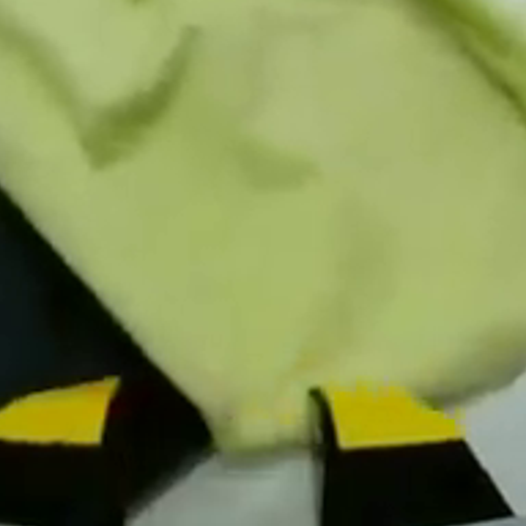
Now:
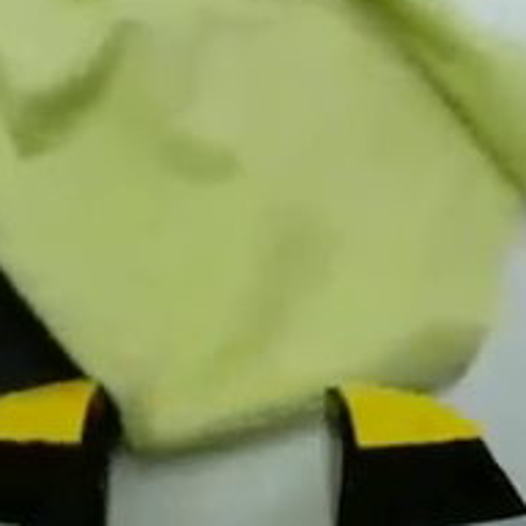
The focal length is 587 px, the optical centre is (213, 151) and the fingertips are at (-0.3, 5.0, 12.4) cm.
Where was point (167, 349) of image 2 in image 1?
[248, 360]
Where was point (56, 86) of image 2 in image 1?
[126, 96]
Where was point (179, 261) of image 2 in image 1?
[252, 264]
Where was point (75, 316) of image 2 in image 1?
[159, 330]
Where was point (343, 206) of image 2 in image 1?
[410, 204]
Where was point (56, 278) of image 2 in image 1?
[138, 292]
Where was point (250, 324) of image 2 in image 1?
[325, 332]
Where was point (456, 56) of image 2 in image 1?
[511, 50]
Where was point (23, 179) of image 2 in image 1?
[98, 191]
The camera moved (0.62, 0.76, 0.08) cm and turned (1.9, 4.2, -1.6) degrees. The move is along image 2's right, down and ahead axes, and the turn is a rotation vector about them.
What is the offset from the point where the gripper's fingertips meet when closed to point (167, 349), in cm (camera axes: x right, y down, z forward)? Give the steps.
Match in image 1: (248, 360)
Lens distortion: small
Without the rotation = (248, 360) rotated by (-1.9, -4.2, 1.6) degrees = (199, 382)
Shift in y = 382 − 349 = 33 px
Pixels from centre = 382 − 151 = 231 px
Depth = (focal length × move down − pixels from centre × move ahead) / shift = (587 × 0.76 − 231 × 0.08) / 33 = (446.12 − 18.48) / 33 = 427.64 / 33 = 13.0 cm
Right of the camera ≈ -1.1 cm
Down from the camera ≈ 4.6 cm
From the fingertips = (right, down, depth) − fingertips = (-1.1, 4.6, 13.0) − (-0.3, 5.0, 12.4) = (-0.8, -0.4, 0.6) cm
Between the fingers? maybe
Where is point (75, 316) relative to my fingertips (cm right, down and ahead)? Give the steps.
Match in image 1: (159, 330)
Lens distortion: small
Without the rotation = (159, 330) rotated by (-1.9, -4.2, 1.6) degrees = (109, 351)
Shift in y = 351 − 316 = 35 px
Pixels from centre = 351 − 151 = 200 px
Depth = (focal length × move down − pixels from centre × move ahead) / shift = (587 × 0.76 − 200 × 0.08) / 35 = (446.12 − 16) / 35 = 430.12 / 35 = 12.3 cm
Right of the camera ≈ -3.0 cm
Down from the camera ≈ 3.6 cm
From the fingertips = (right, down, depth) − fingertips = (-3.0, 3.6, 12.3) − (-0.3, 5.0, 12.4) = (-2.7, -1.4, -0.1) cm
Between the fingers? maybe
